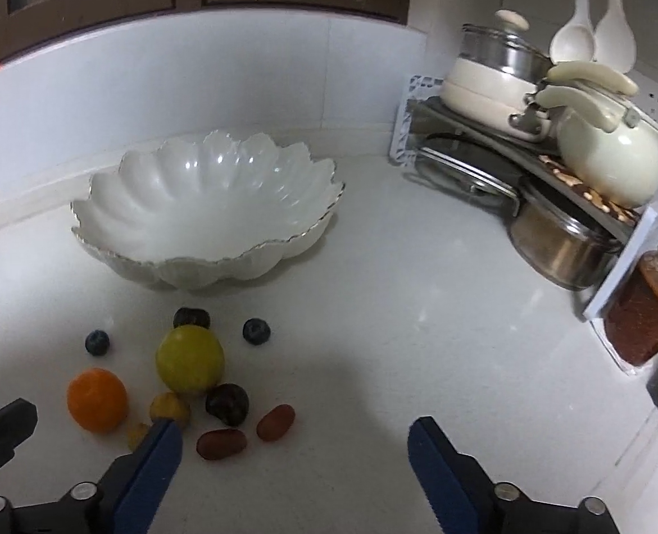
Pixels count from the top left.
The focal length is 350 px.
Input: What's the distance from my viewpoint to the yellow-green fruit at pixel (x=189, y=359), in inches? Digits only.
Output: 7.8
Input: what depth is the empty scalloped white bowl at pixel (x=206, y=213) at
(Unit: inches) Digits only.
Output: 15.4
Input: Of the two, the spot at (x=581, y=433) and the spot at (x=232, y=145), which is closest to the camera?
Output: spot at (x=581, y=433)
Input: Order the spot at (x=261, y=278) and the spot at (x=444, y=48) by distance to the camera: which is closest?
Output: spot at (x=261, y=278)
Input: Work out how far the spot at (x=126, y=97) is from the camera's viewpoint. (Unit: inches) Digits only.
Output: 15.1
Input: What's the depth of the spot at (x=63, y=456) in this frame, in inches? Digits only.
Output: 6.3
Input: In this photo, does the spot at (x=195, y=400) lie less than 15 inches from the point the shot was taken from?
Output: yes
